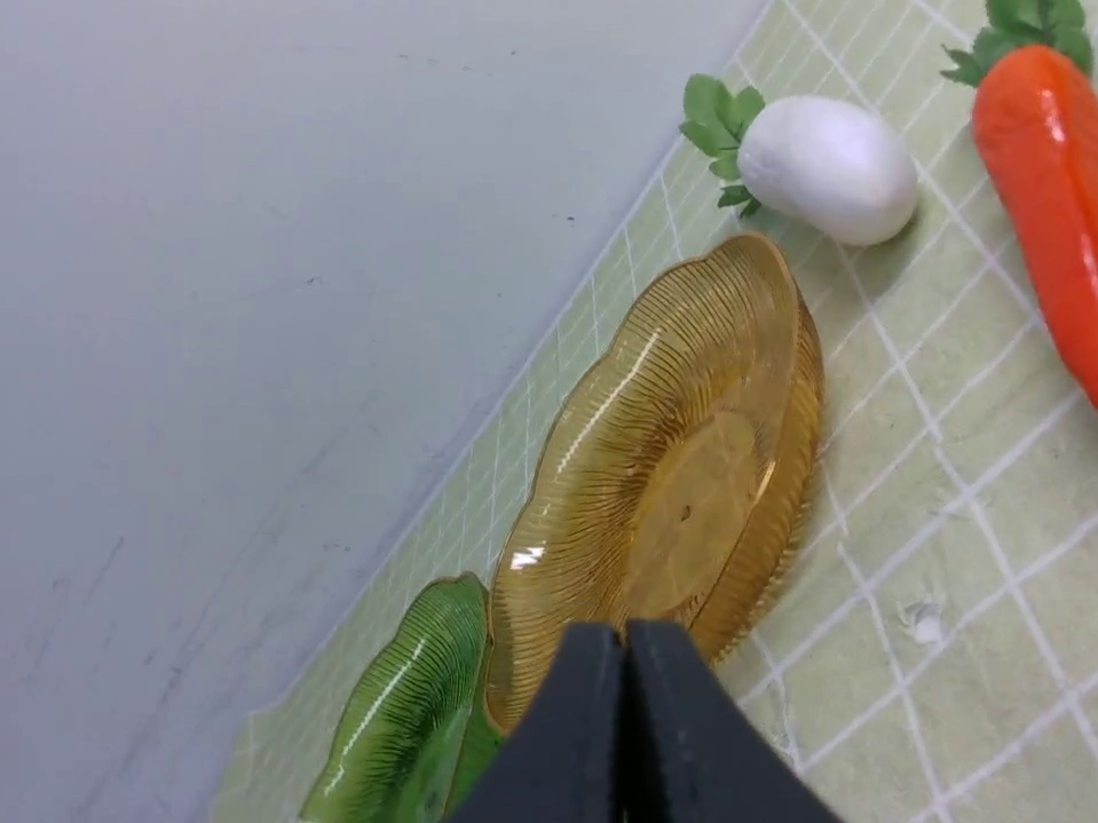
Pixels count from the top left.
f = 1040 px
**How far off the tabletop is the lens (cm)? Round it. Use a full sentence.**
The camera is 22 cm above the tabletop.

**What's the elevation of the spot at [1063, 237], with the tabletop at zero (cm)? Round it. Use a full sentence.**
The spot at [1063, 237] is 3 cm above the tabletop.

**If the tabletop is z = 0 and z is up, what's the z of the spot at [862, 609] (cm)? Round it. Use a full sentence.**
Relative to the tabletop, the height of the spot at [862, 609] is 0 cm.

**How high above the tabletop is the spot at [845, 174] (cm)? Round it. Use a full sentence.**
Measured up from the tabletop, the spot at [845, 174] is at 4 cm.

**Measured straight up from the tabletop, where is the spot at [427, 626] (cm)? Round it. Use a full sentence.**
The spot at [427, 626] is 4 cm above the tabletop.

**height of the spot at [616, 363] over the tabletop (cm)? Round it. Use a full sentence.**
The spot at [616, 363] is 3 cm above the tabletop.

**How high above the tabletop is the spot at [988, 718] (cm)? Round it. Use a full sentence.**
Measured up from the tabletop, the spot at [988, 718] is at 0 cm.

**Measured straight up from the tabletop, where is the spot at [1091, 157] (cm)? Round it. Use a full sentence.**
Measured up from the tabletop, the spot at [1091, 157] is at 2 cm.

